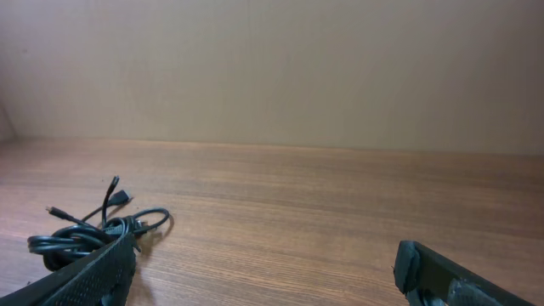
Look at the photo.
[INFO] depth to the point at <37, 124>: 0.83 m
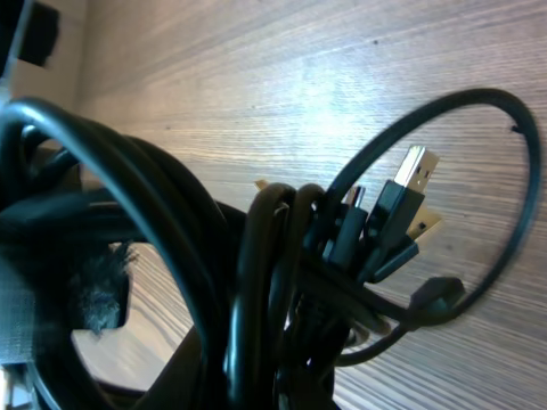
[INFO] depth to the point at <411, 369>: 0.26 m
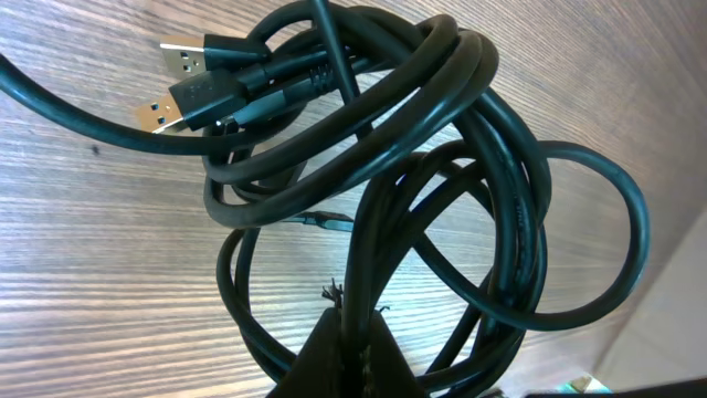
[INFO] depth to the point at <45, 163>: 0.15 m
